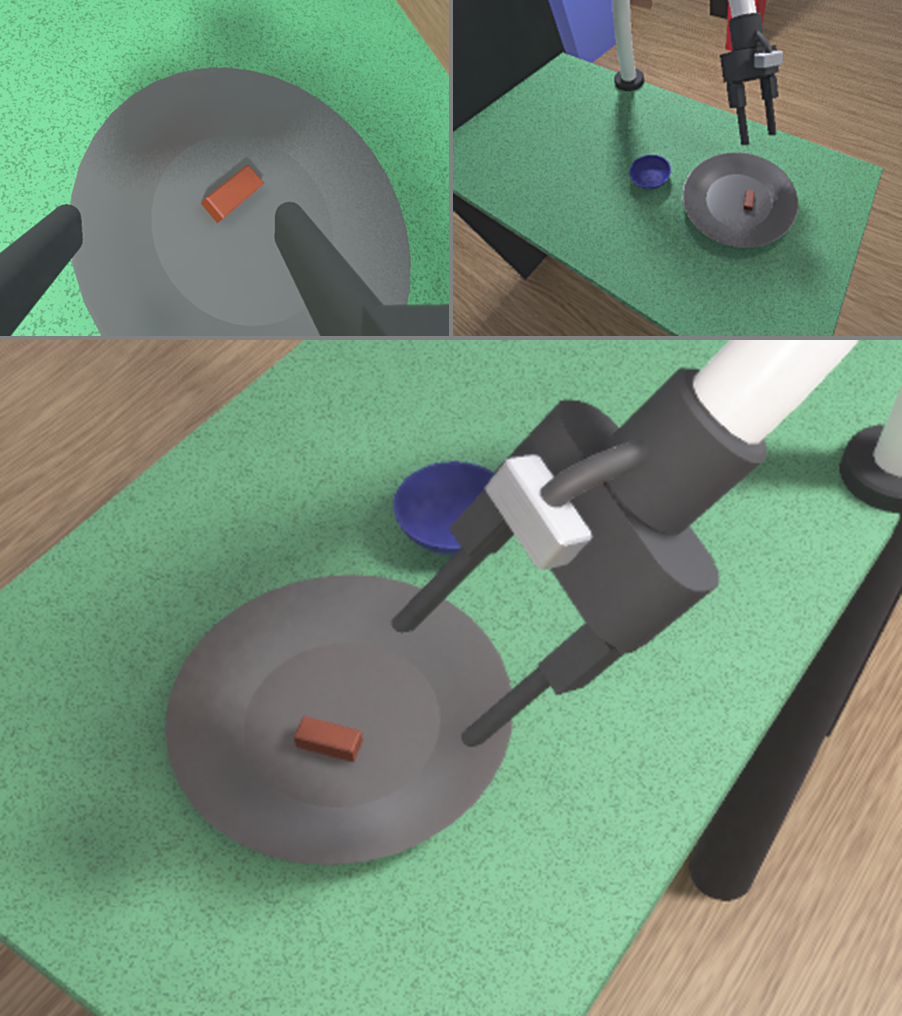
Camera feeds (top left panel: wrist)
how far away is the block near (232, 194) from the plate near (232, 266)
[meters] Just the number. 0.050
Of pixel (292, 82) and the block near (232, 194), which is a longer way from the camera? pixel (292, 82)
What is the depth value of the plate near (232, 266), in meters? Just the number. 0.262
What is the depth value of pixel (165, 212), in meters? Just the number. 0.261
